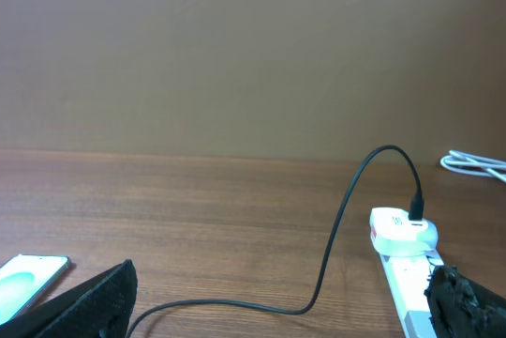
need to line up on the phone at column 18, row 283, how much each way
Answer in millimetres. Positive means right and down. [-280, 171]
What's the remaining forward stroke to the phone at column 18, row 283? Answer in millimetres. 164
